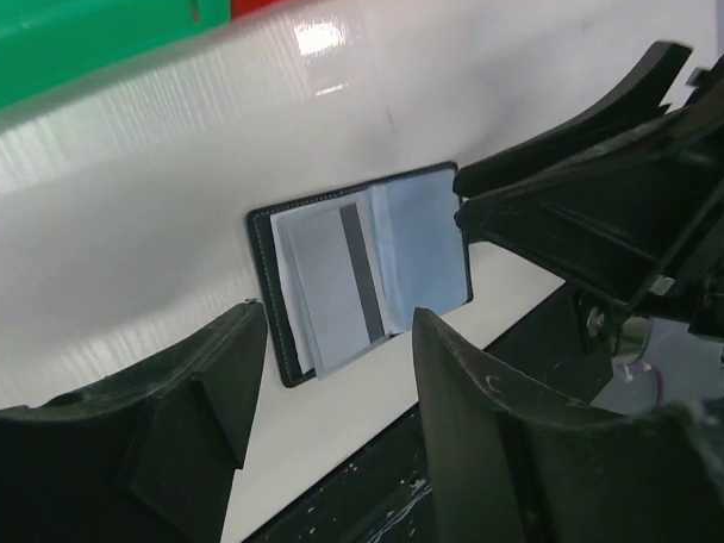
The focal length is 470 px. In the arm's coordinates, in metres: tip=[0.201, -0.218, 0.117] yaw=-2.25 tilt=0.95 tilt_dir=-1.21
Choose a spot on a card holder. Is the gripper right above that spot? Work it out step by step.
Card holder: at (266, 251)
Where the gripper would land: (223, 272)
Offset right in the picture ~ 0.022 m
Offset up in the picture ~ 0.010 m
Picture right, in the arm's axes = (cos(yaw), sin(yaw)) = (cos(-2.25), sin(-2.25)) = (-0.628, -0.778)
Picture up, in the arm's axes = (-sin(yaw), cos(yaw)) = (0.778, -0.628)
Move = offset right * picture right + offset up * picture up = 0.022 * (-0.628, -0.778) + 0.010 * (0.778, -0.628) = (-0.006, -0.023) m
New position = tip + move = (0.201, -0.218) + (-0.006, -0.023) = (0.195, -0.241) m
Length of the move = sqrt((-0.006)**2 + (-0.023)**2) = 0.024 m
Lined up (within 0.02 m)? 0.024 >= 0.02, so no
